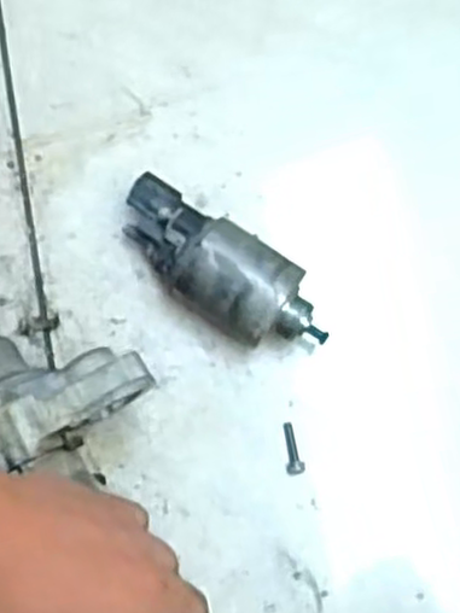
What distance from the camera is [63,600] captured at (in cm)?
36.1

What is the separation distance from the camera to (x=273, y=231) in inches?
20.45

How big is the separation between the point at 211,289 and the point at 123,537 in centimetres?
14.0

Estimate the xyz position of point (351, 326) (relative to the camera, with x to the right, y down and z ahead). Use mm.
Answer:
(72, 12, 518)

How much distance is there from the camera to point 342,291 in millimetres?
522

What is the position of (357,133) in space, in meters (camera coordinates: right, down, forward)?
(0.079, -0.107, 0.534)

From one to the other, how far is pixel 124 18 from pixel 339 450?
29.6 cm

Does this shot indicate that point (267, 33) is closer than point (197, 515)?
No

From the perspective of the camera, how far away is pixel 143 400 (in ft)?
1.65

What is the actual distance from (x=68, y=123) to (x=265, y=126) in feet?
0.40

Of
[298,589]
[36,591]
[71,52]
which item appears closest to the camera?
[36,591]

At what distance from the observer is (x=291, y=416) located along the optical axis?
1.645 ft

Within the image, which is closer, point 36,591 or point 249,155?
point 36,591

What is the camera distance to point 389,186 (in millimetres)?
534

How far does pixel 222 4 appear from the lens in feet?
1.78

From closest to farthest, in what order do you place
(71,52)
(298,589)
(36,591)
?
(36,591), (298,589), (71,52)

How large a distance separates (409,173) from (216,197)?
12.1cm

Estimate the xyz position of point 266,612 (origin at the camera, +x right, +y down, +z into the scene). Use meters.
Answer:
(0.020, 0.167, 0.484)

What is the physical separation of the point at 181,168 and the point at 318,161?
84 millimetres

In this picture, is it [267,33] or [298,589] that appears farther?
[267,33]

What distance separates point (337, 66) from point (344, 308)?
6.00 inches

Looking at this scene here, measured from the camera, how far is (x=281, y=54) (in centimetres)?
54.0

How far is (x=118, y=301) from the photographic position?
0.51 meters
